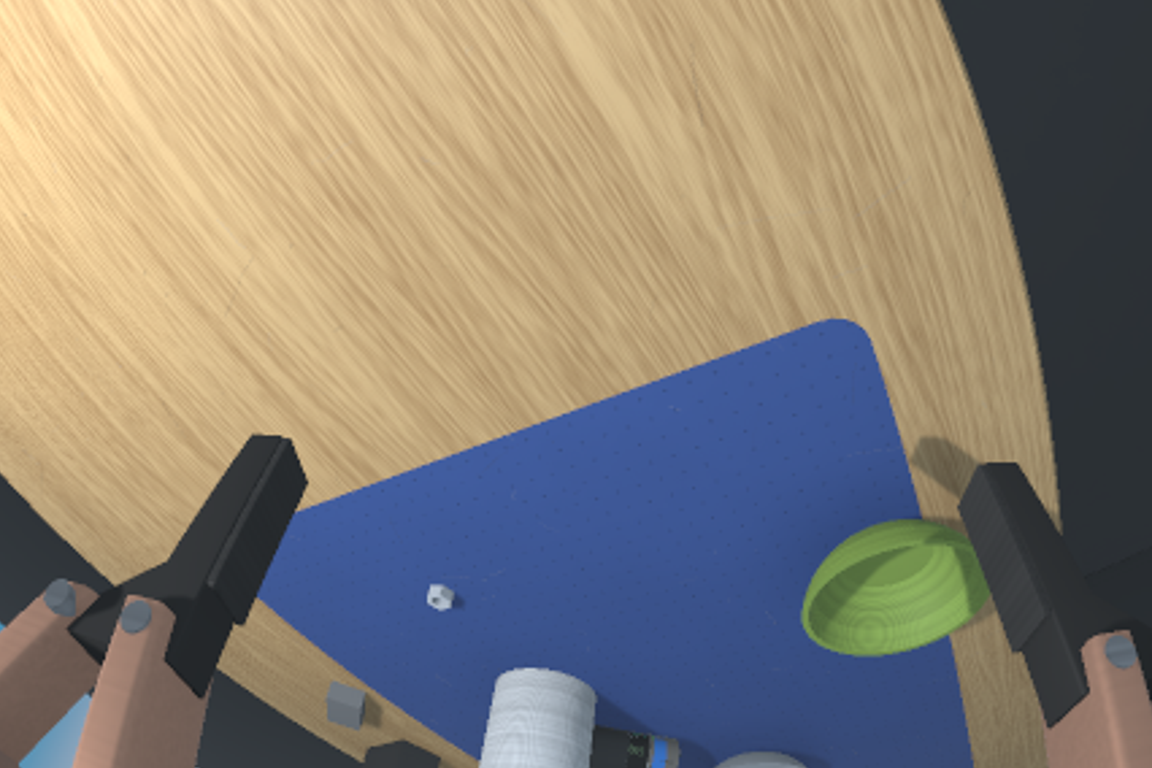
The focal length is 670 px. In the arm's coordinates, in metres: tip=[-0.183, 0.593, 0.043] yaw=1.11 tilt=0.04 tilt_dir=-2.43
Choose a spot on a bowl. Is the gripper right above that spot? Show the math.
Bowl: pixel (893, 588)
Going straight down, the gripper lands at: (661, 174)
Gap right in the image ≈ 0.126 m
Gap up in the image ≈ -0.193 m
Image right, in the arm's axes = (cos(yaw), sin(yaw)) = (cos(1.11), sin(1.11)) = (0.445, 0.896)
Image up, in the arm's axes = (-sin(yaw), cos(yaw)) = (-0.896, 0.445)
Move = gap right × image right + gap up × image up = 0.126 × (0.445, 0.896) + (-0.193) × (-0.896, 0.445) = (0.229, 0.027) m
Target = tip + move = (-0.183, 0.593) + (0.229, 0.027) = (0.046, 0.620) m
Distance to move = √(0.229² + 0.027²) = 0.231 m
Lined up (within 0.02 m)? 0.231 ≥ 0.02, so no
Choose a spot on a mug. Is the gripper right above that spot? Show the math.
Mug: pixel (536, 745)
Going straight down, the gripper lands at: (661, 174)
Gap right in the image ≈ -0.053 m
Gap up in the image ≈ -0.299 m
Image right, in the arm's axes = (cos(yaw), sin(yaw)) = (cos(1.11), sin(1.11)) = (0.445, 0.896)
Image up, in the arm's axes = (-sin(yaw), cos(yaw)) = (-0.896, 0.445)
Move = gap right × image right + gap up × image up = -0.053 × (0.445, 0.896) + (-0.299) × (-0.896, 0.445) = (0.244, -0.181) m
Target = tip + move = (-0.183, 0.593) + (0.244, -0.181) = (0.061, 0.412) m
Distance to move = √(0.244² + (-0.181)²) = 0.304 m
Lined up (within 0.02 m)? 0.304 ≥ 0.02, so no
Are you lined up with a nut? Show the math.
Nut: pixel (439, 596)
Going straight down, the gripper lands at: (661, 174)
Gap right in the image ≈ -0.104 m
Gap up in the image ≈ -0.220 m
Image right, in the arm's axes = (cos(yaw), sin(yaw)) = (cos(1.11), sin(1.11)) = (0.445, 0.896)
Image up, in the arm's axes = (-sin(yaw), cos(yaw)) = (-0.896, 0.445)
Move = gap right × image right + gap up × image up = -0.104 × (0.445, 0.896) + (-0.220) × (-0.896, 0.445) = (0.151, -0.191) m
Target = tip + move = (-0.183, 0.593) + (0.151, -0.191) = (-0.032, 0.402) m
Distance to move = √(0.151² + (-0.191)²) = 0.243 m
Lined up (within 0.02 m)? 0.243 ≥ 0.02, so no
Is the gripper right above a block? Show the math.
Block: pixel (344, 707)
Going straight down, the gripper lands at: (661, 174)
Gap right in the image ≈ -0.209 m
Gap up in the image ≈ -0.377 m
Image right, in the arm's axes = (cos(yaw), sin(yaw)) = (cos(1.11), sin(1.11)) = (0.445, 0.896)
Image up, in the arm's axes = (-sin(yaw), cos(yaw)) = (-0.896, 0.445)
Move = gap right × image right + gap up × image up = -0.209 × (0.445, 0.896) + (-0.377) × (-0.896, 0.445) = (0.245, -0.355) m
Target = tip + move = (-0.183, 0.593) + (0.245, -0.355) = (0.062, 0.238) m
Distance to move = √(0.245² + (-0.355)²) = 0.431 m
Lined up (within 0.02 m)? 0.431 ≥ 0.02, so no
